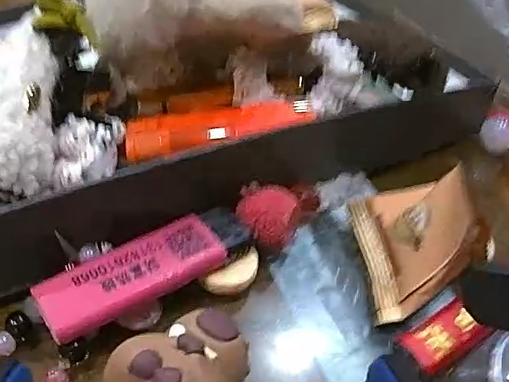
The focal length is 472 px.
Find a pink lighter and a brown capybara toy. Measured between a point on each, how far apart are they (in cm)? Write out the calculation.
Pink lighter: pixel (131, 277), depth ≈ 15.1 cm
Brown capybara toy: pixel (180, 373), depth ≈ 11.3 cm
Offset across the image ≈ 2.7 cm
Depth offset = 15.1 − 11.3 = 3.8 cm
Straight-line distance = √(offset across the image² + depth offset²) = √(2.7² + 3.8²) = 4.7 cm
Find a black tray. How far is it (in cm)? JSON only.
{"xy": [137, 210], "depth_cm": 16.5}
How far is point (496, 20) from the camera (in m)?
0.464
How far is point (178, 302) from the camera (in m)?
0.169
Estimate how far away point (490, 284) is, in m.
0.110
